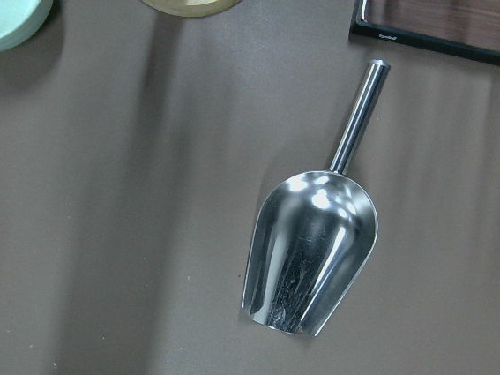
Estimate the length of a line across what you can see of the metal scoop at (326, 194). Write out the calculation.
Physical size ~ 7.8 cm
Edges: (295, 175), (377, 226)
Size in pixels = sqrt((377 - 295)**2 + (226 - 175)**2) = 97 px
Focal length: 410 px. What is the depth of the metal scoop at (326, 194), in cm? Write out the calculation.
Distance = focal length * physical size / size in pixels = 410 * 7.8 / 97 = 33.0 cm
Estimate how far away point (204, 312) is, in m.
0.369
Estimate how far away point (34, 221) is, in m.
0.367
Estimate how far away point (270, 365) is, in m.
0.369
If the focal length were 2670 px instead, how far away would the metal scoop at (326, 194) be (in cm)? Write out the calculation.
Distance = focal length * physical size / size in pixels = 2670 * 7.8 / 97 = 214.7 cm
